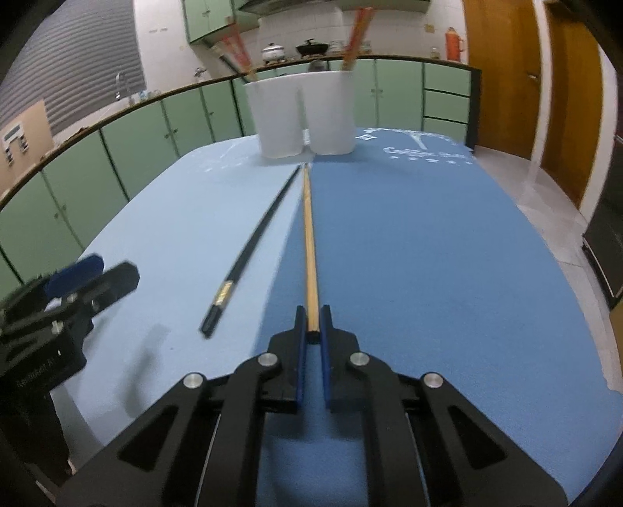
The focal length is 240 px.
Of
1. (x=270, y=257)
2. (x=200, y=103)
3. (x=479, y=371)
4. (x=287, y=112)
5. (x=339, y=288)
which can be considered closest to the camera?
(x=479, y=371)

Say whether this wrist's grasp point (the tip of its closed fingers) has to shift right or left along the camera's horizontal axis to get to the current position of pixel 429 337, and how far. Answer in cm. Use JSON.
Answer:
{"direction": "right", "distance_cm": 6.3}

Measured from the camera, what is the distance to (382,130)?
393mm

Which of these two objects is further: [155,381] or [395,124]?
[395,124]

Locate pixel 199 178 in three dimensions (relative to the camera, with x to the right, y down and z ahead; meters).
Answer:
(-0.175, -0.120, 0.326)

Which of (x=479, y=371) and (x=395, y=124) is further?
(x=395, y=124)

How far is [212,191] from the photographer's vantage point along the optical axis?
0.28m

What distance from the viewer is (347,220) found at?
0.651ft

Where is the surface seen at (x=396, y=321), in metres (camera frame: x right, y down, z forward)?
(0.047, 0.037, 0.125)

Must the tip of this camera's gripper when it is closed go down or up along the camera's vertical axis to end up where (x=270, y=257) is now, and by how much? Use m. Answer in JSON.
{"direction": "up", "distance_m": 0.035}

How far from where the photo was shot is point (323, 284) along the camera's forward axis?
0.495 ft

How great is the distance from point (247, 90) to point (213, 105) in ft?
6.14

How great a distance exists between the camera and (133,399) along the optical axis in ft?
0.31

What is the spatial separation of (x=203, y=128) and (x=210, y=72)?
1.18 meters

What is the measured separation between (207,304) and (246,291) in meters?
0.03

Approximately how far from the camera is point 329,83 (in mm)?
242

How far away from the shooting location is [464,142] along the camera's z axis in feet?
4.82

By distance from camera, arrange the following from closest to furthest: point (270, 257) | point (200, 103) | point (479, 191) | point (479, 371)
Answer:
point (479, 371) → point (270, 257) → point (479, 191) → point (200, 103)

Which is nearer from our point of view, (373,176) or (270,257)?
(270,257)

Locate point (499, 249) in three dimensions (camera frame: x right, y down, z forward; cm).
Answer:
(15.4, -0.5, 15.2)

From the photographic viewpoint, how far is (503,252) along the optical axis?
149 millimetres

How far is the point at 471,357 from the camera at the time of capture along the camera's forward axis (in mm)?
99

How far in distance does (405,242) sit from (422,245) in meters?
0.01

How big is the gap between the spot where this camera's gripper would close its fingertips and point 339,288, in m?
0.03

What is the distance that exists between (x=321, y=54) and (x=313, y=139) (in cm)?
204.9

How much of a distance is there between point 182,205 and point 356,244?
0.726ft

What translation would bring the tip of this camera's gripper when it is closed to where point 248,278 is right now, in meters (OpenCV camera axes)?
(-0.046, -0.021, 0.033)
